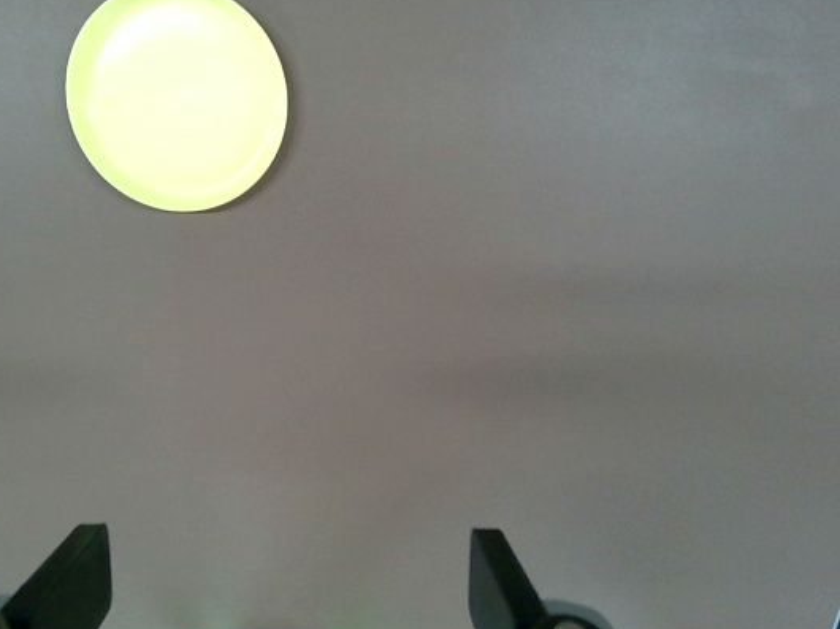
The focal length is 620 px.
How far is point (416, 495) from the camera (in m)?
0.652
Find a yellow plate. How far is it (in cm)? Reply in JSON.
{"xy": [176, 84], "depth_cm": 52.0}
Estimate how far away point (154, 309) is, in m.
0.583
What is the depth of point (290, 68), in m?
0.524
